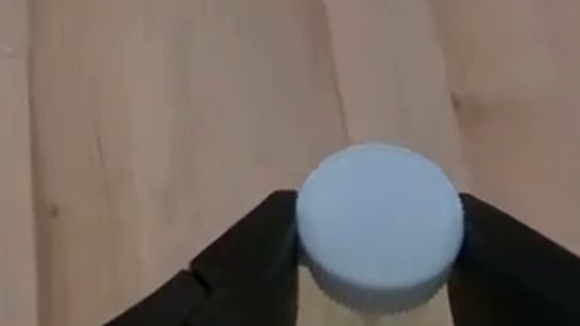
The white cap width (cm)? around 2.5 cm
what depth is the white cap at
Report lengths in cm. around 9.6 cm
